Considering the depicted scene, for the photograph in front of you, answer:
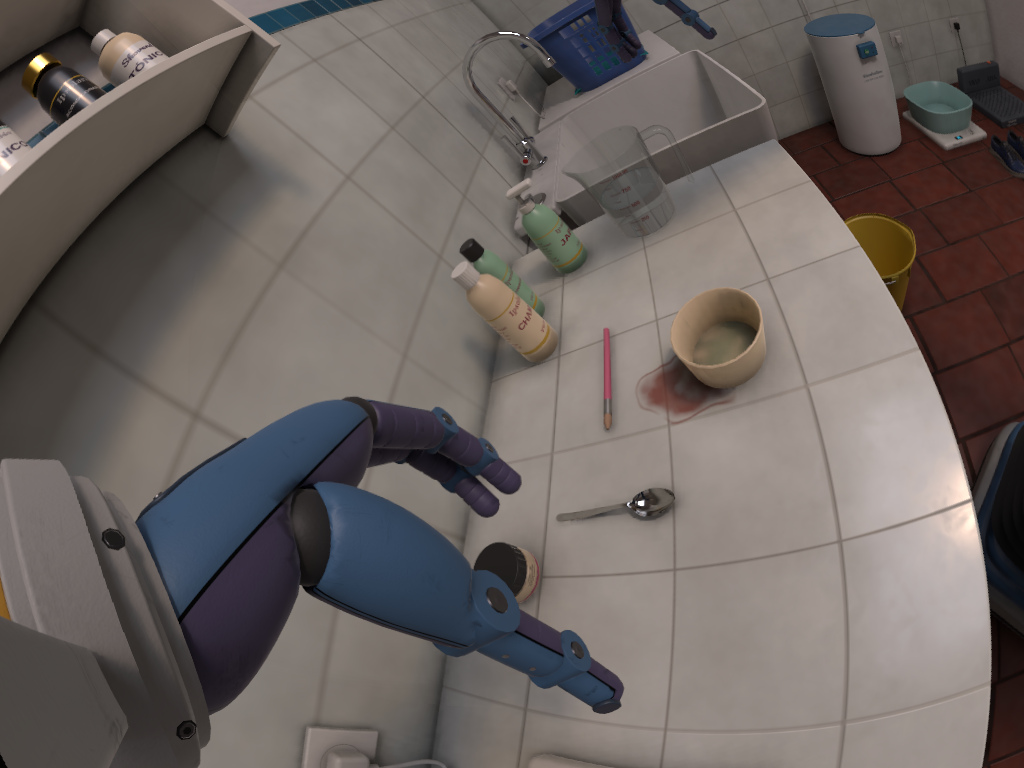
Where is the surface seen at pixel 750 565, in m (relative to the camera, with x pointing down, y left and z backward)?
(0.152, -0.200, -0.283)

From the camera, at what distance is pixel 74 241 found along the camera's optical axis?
0.212 m

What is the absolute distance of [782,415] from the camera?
328 mm

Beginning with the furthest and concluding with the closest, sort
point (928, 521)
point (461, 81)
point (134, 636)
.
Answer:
1. point (461, 81)
2. point (928, 521)
3. point (134, 636)

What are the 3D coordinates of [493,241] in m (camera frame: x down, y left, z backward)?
(-0.283, 0.037, -0.786)

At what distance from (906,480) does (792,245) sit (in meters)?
0.305

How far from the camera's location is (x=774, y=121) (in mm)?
1513

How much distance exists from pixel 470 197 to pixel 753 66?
1765 mm

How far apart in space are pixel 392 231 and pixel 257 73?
310 mm

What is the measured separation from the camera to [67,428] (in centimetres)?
19.4

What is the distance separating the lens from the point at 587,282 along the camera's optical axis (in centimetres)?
62.2

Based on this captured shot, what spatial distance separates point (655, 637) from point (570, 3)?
83.86 inches

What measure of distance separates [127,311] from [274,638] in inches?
15.20

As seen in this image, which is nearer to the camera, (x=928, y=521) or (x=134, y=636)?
(x=134, y=636)

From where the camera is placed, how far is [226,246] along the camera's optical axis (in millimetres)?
356

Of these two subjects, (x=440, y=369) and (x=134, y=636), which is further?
(x=440, y=369)

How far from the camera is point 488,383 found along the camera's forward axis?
65.0 centimetres

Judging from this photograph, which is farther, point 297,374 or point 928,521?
point 297,374

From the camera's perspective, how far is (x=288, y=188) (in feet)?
1.428

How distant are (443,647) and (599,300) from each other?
1.777 ft

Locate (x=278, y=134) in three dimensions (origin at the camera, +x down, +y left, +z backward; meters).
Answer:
(-0.345, 0.323, -0.433)

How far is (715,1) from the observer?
3.600 ft

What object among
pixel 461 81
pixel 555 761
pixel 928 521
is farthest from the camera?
pixel 461 81
